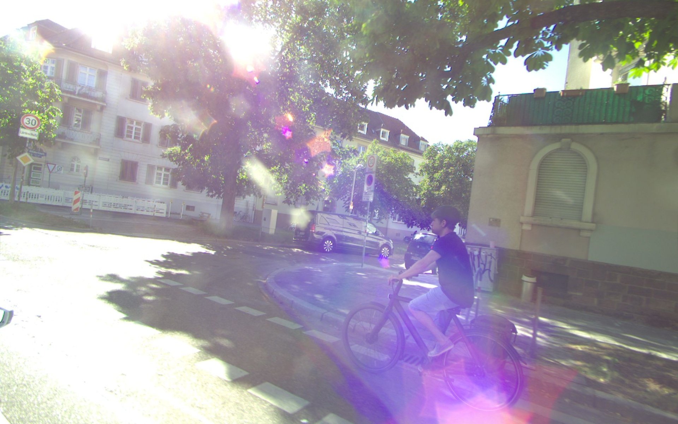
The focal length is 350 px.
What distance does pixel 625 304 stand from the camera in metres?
7.54

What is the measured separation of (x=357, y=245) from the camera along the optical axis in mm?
16877

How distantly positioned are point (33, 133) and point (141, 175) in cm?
1613

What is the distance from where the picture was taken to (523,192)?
28.6ft

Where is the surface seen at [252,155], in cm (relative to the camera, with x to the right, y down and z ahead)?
(-438, -313, 1731)

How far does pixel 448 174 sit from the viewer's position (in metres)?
28.0

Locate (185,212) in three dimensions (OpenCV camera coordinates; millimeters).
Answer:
(-14001, -745, 31478)

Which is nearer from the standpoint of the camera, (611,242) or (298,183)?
(611,242)

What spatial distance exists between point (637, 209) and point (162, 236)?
50.5 ft

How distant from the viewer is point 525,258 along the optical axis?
857 cm

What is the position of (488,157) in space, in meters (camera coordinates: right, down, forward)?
(3.90, -1.64, 9.18)

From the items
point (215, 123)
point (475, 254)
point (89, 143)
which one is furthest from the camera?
point (89, 143)

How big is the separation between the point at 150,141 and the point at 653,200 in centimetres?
3246

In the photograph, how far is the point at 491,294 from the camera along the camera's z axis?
315 cm

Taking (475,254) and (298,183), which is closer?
(475,254)

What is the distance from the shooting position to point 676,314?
7.12 meters

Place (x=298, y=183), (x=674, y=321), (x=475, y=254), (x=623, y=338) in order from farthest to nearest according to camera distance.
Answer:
(x=298, y=183) → (x=674, y=321) → (x=623, y=338) → (x=475, y=254)

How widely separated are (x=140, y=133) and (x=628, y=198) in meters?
32.5

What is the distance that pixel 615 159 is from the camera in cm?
782

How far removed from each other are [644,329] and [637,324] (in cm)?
42

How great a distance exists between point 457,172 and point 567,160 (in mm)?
19799

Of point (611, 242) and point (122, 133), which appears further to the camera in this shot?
point (122, 133)

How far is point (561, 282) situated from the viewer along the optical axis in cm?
830
